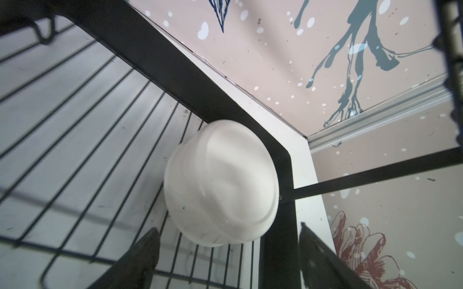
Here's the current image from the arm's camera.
The white bowl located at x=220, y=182: lateral and vertical shift needed to align the TCP (centimeters)? Leave out the unit. Positive means left and down.
[0.6, -0.7]
How far ahead of the fingertips is the white bowl, measured along the gripper's pointing direction (centimeters)? Leave out the unit.
3.5
